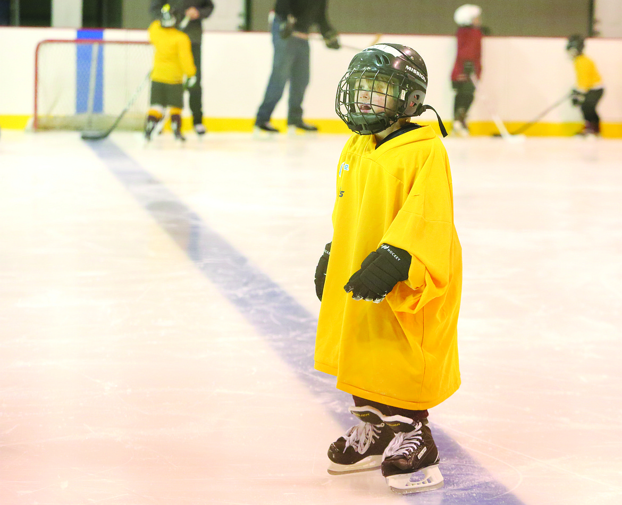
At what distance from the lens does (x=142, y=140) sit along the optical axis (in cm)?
1399

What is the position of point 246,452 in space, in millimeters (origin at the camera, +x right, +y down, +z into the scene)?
(-107, 334, 2738)

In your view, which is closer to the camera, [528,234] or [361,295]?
[361,295]

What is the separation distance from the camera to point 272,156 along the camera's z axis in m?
12.5

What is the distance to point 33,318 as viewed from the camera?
165 inches

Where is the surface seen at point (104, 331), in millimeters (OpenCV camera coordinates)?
(-505, 193, 4016)

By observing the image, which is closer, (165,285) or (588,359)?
(588,359)

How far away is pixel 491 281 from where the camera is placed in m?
5.18

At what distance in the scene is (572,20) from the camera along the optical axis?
18.5 m

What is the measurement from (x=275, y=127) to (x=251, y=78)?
645 millimetres

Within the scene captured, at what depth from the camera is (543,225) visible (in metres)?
7.15

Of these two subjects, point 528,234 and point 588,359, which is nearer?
point 588,359

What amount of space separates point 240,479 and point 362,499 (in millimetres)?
205

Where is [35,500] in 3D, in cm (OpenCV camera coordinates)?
(-40, 36, 237)

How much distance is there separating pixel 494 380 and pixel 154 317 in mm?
1127

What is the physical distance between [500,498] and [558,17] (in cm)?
1638

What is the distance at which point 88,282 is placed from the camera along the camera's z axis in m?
4.93

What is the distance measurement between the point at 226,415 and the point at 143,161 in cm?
840

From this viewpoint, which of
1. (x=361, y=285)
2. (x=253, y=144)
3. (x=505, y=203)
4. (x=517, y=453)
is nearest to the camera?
(x=361, y=285)

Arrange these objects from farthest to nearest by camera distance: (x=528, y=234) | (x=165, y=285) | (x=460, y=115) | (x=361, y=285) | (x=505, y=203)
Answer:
(x=460, y=115), (x=505, y=203), (x=528, y=234), (x=165, y=285), (x=361, y=285)

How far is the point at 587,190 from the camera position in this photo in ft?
30.9

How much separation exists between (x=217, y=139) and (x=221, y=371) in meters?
12.2

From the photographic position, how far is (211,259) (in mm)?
5613
